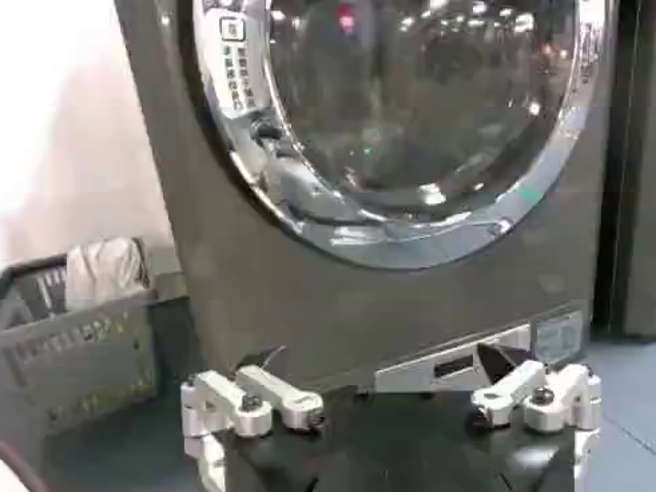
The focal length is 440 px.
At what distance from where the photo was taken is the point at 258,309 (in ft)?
1.914

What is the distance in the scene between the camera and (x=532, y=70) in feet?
1.885

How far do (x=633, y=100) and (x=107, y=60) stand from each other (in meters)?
1.257

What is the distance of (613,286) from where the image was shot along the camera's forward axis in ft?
2.614

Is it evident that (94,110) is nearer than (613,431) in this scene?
No

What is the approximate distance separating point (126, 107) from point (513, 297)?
115.1 cm

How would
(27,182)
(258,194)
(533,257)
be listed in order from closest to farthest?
(258,194) → (533,257) → (27,182)

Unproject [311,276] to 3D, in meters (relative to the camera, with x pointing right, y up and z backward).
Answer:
(-0.020, -0.039, -0.582)

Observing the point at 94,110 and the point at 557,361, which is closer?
the point at 557,361

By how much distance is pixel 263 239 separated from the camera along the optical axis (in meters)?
0.553

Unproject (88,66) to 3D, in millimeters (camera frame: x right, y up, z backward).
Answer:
(-637, 481, -1227)

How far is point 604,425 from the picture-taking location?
62.1 centimetres

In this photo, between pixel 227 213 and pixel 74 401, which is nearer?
pixel 227 213

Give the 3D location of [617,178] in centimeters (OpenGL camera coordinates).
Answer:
(51.1, 11.9, -73.4)

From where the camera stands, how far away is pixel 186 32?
455mm

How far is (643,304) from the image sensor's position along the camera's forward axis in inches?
30.45

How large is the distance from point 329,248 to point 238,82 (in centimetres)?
20.5

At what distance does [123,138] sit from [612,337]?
132.5 cm

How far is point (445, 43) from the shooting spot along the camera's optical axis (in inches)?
21.88

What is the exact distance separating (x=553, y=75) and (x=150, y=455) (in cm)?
85.9

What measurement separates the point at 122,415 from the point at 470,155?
0.795m

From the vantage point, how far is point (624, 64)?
2.213ft

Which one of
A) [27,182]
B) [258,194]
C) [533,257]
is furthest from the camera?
[27,182]
